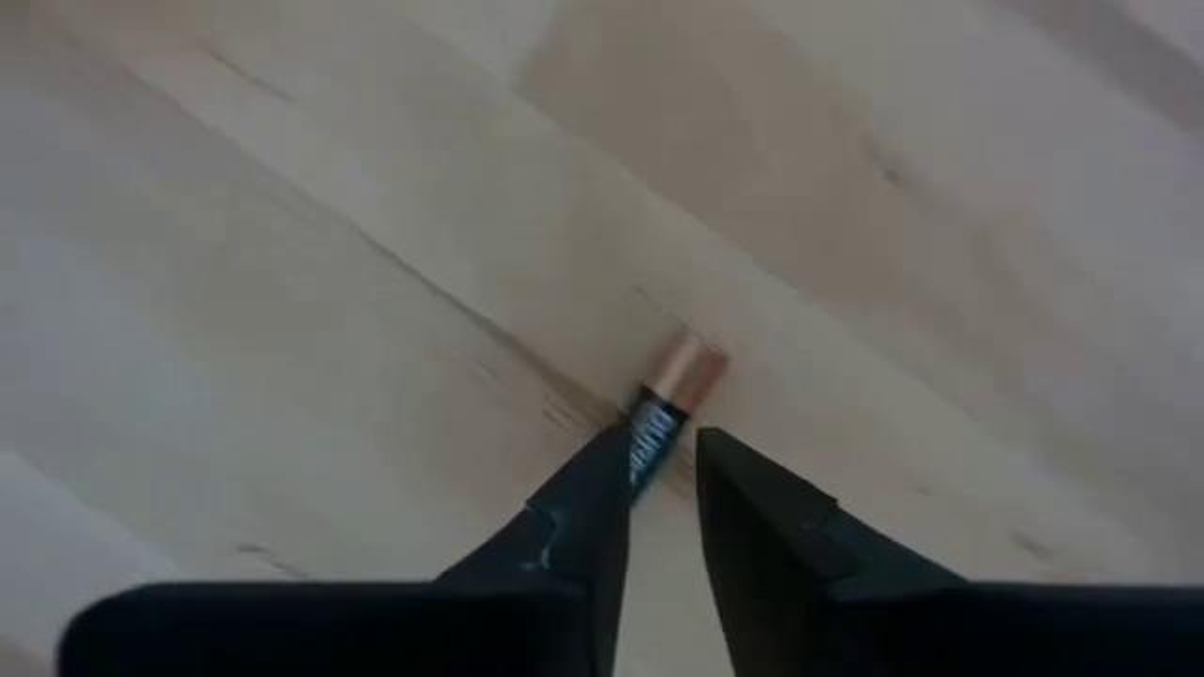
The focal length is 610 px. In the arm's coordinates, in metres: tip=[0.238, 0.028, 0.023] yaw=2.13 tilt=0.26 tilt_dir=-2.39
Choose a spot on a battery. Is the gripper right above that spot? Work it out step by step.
Battery: at (672, 399)
Where the gripper would land: (661, 415)
Error right in the image ≈ 0.003 m
Error up in the image ≈ 0.003 m
Image right, in the arm's axes = (cos(yaw), sin(yaw)) = (cos(2.13), sin(2.13)) = (-0.531, 0.848)
Image up, in the arm's axes = (-sin(yaw), cos(yaw)) = (-0.848, -0.531)
Move = error right × image right + error up × image up = 0.003 × (-0.531, 0.848) + 0.003 × (-0.848, -0.531) = (-0.004, 0.001) m
Goal = tip + move = (0.238, 0.028) + (-0.004, 0.001) = (0.234, 0.029) m
Length of the move = √((-0.004)² + 0.001²) = 0.004 m
Lined up (within 0.02 m)? 0.004 < 0.02, so yes
